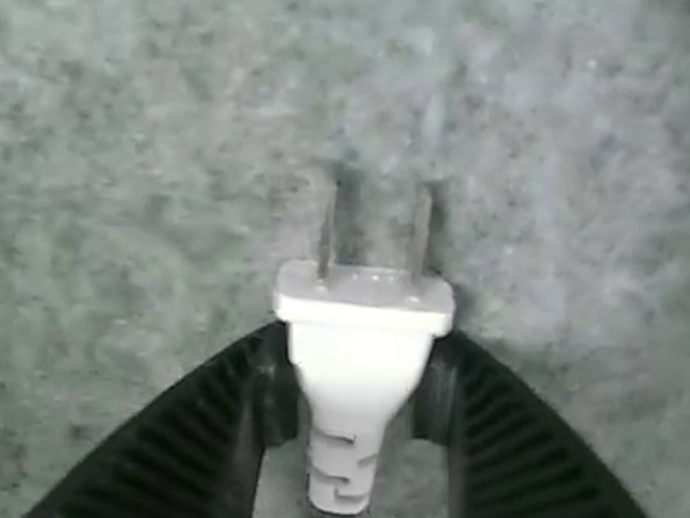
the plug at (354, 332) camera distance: 11.1 centimetres
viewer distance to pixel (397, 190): 10.8 centimetres
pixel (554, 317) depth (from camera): 11.6 centimetres
